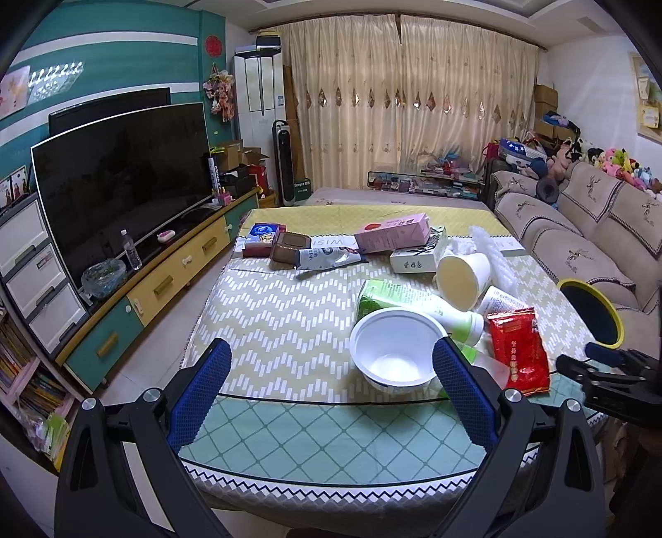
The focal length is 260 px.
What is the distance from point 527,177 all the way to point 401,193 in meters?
1.329

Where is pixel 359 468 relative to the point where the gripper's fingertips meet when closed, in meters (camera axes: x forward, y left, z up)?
(0.040, -0.027, -0.133)

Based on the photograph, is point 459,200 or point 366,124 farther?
point 366,124

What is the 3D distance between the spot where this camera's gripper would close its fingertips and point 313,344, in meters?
0.168

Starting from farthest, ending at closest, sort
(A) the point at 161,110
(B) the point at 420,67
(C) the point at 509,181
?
(B) the point at 420,67 > (C) the point at 509,181 > (A) the point at 161,110

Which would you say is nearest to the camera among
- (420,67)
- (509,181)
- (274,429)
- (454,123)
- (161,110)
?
(274,429)

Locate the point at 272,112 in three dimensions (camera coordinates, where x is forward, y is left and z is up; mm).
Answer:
(2208, 580, 1657)

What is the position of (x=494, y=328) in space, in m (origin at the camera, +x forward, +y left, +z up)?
(0.250, -0.196, -0.065)

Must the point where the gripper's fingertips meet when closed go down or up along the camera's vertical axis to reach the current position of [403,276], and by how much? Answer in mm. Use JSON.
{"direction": "up", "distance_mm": 29}

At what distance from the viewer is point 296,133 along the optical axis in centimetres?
261.2

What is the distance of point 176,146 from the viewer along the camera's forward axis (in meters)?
1.467

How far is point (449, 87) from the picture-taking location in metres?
2.011

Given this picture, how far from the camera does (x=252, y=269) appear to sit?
16.45 inches

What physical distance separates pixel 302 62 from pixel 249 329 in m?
3.103

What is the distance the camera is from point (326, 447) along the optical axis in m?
0.189

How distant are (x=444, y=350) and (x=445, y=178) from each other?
278.5 cm

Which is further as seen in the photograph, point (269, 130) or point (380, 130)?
point (380, 130)

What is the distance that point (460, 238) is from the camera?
0.488m

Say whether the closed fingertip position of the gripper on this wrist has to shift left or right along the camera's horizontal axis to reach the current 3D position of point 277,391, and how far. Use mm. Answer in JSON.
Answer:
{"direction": "left", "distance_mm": 53}

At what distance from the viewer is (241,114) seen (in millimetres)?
2111

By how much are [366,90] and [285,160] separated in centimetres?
124.9

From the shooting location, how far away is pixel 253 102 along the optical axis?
2.081 m

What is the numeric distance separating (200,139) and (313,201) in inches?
47.16

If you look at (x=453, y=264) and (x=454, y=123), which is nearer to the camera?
(x=453, y=264)

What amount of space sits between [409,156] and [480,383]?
3.099 meters

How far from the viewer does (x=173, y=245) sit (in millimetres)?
1326

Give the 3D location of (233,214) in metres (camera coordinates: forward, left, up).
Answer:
(1.901, 0.760, 0.467)
